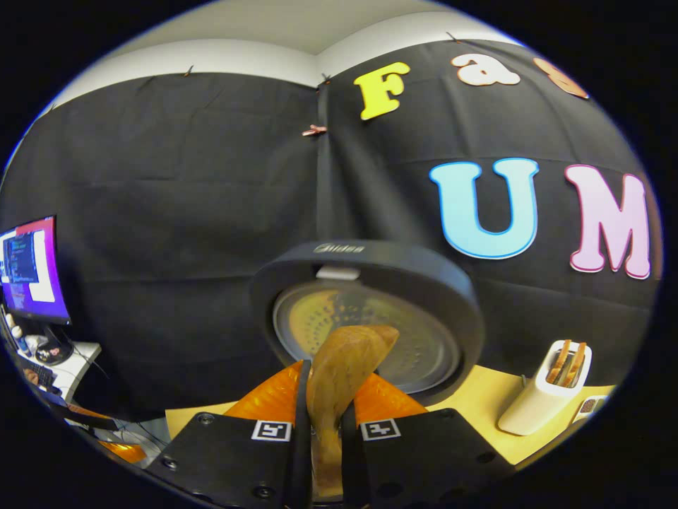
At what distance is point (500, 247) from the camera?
0.56 meters

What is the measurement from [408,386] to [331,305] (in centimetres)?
13.9

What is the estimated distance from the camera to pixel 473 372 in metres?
0.46

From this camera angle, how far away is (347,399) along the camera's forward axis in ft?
0.27

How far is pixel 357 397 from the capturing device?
87mm

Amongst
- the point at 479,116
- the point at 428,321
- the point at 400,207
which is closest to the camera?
the point at 428,321

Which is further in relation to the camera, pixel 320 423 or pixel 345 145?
pixel 345 145

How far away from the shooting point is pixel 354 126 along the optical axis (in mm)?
955

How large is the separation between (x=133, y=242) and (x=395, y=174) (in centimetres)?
107.1

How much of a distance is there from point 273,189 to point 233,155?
27.5cm

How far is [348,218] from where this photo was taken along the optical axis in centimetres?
102.5

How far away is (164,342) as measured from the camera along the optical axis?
0.68 metres

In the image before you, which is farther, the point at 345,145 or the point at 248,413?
the point at 345,145

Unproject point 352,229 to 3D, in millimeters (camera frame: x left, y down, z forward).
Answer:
(-60, -128, 1014)

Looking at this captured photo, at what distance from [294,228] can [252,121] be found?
0.68 m

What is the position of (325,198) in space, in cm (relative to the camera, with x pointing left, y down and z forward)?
(6.8, -32.7, 112.4)

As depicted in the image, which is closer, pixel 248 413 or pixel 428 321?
pixel 248 413

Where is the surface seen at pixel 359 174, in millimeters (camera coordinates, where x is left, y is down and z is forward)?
(-98, -408, 956)

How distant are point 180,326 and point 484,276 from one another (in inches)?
45.99

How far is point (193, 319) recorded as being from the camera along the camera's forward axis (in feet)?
2.55

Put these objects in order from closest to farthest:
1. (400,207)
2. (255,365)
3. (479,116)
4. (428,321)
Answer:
(428,321)
(479,116)
(400,207)
(255,365)

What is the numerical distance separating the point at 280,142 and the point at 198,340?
114.8 centimetres

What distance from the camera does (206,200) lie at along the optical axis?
792mm
